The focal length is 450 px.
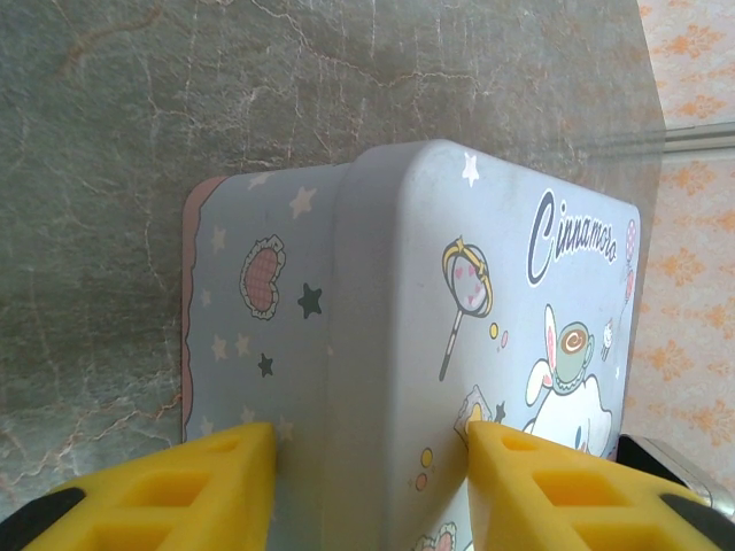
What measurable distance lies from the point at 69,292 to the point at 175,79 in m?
0.058

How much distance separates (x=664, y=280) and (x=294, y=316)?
2.481 ft

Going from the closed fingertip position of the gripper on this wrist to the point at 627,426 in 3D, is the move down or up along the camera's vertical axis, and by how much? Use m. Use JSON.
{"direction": "down", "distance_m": 0.185}

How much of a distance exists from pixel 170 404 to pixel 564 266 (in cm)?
11.2

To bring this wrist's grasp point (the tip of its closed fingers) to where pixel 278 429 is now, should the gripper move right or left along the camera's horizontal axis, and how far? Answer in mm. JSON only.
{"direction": "left", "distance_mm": 18}

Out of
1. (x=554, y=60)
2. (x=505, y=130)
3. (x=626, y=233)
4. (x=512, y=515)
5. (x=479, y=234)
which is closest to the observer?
(x=512, y=515)

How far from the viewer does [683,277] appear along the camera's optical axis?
666 mm

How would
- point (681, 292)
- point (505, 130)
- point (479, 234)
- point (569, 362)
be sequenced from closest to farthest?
1. point (479, 234)
2. point (569, 362)
3. point (505, 130)
4. point (681, 292)

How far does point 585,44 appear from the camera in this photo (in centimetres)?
34.8

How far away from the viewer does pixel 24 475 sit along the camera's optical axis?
0.321 feet

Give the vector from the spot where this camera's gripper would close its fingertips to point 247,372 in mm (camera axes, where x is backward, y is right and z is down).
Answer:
(-6, -27, -13)

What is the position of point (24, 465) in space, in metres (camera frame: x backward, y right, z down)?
(-0.098, -0.073, 0.041)

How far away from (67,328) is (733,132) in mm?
846

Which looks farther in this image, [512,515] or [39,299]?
[39,299]

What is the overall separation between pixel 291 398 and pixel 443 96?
168 millimetres

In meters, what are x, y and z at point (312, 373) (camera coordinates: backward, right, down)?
(-0.085, -0.009, 0.018)

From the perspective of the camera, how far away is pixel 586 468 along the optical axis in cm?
7.1

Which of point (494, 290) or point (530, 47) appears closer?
point (494, 290)

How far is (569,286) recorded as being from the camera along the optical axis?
12.5cm

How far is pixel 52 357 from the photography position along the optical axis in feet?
0.327

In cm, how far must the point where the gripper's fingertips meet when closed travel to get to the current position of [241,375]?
3.2

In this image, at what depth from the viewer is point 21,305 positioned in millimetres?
94

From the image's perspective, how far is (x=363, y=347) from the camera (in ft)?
0.248

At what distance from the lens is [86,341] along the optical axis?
4.12 inches

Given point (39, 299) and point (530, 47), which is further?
point (530, 47)

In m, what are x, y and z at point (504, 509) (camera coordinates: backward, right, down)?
(-0.068, 0.022, 0.035)

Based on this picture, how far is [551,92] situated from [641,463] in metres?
0.235
